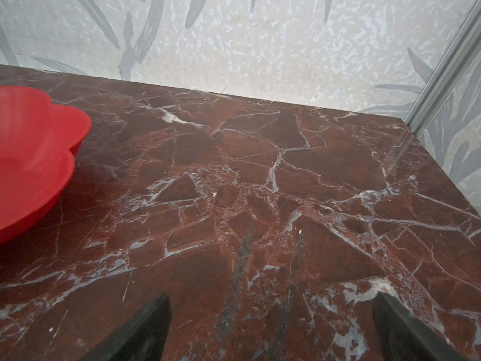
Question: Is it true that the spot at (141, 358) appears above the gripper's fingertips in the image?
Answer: No.

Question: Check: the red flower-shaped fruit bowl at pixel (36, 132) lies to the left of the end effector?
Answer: yes

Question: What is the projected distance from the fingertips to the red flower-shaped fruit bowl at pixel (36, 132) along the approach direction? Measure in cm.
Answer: The axial distance from the jaws to the red flower-shaped fruit bowl at pixel (36, 132) is 16.4 cm.

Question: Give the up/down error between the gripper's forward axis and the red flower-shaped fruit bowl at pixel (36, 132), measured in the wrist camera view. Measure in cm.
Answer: To bring the jaws onto the red flower-shaped fruit bowl at pixel (36, 132) vertically in the wrist view, the gripper should travel 3.4 cm up.

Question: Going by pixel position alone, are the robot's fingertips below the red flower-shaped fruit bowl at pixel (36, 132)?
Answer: Yes.

